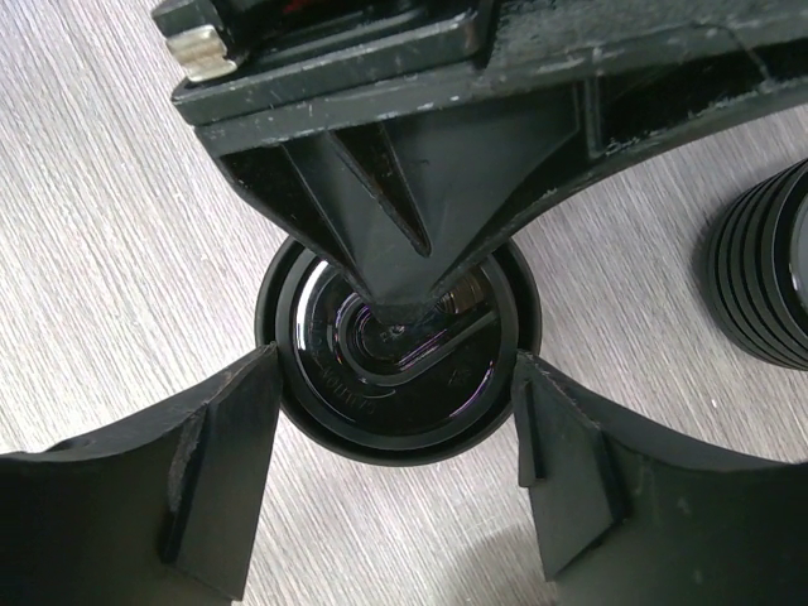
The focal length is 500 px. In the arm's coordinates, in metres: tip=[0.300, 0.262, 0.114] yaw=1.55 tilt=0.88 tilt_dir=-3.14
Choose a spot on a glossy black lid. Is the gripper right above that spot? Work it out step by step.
Glossy black lid: pixel (398, 347)
Where the gripper would land: (396, 362)
Error right in the picture ≈ 0.000 m
Error up in the picture ≈ 0.005 m
Picture right, in the arm's axes = (cos(yaw), sin(yaw)) = (cos(1.55), sin(1.55)) = (0.021, 1.000)
Picture up, in the arm's axes = (-sin(yaw), cos(yaw)) = (-1.000, 0.021)
Move = error right × picture right + error up × picture up = 0.000 × (0.021, 1.000) + 0.005 × (-1.000, 0.021) = (-0.005, 0.000) m
Target = tip + move = (0.300, 0.262) + (-0.005, 0.000) = (0.295, 0.262) m
Length of the move = √((-0.005)² + 0.000²) = 0.005 m
Lined up (within 0.02 m)? 0.005 < 0.02, so yes
